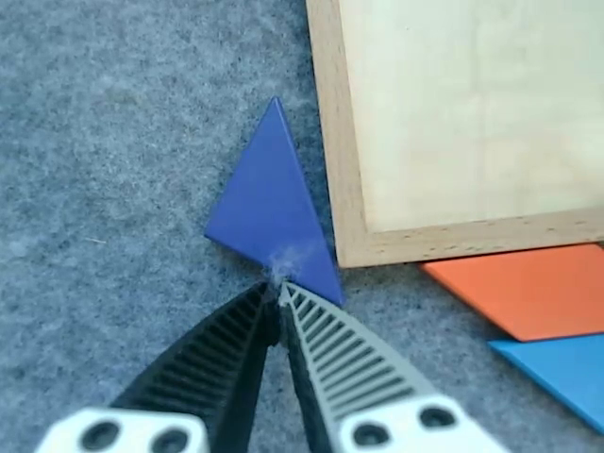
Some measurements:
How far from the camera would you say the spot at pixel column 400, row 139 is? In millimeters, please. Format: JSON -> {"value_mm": 124}
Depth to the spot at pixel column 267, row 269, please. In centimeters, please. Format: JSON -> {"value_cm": 12.2}
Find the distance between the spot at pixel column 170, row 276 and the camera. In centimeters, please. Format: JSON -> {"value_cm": 13.1}
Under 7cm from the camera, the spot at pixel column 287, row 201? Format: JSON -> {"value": false}
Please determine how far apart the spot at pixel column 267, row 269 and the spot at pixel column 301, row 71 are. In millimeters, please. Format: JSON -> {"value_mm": 62}
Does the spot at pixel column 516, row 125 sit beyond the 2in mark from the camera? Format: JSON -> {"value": true}
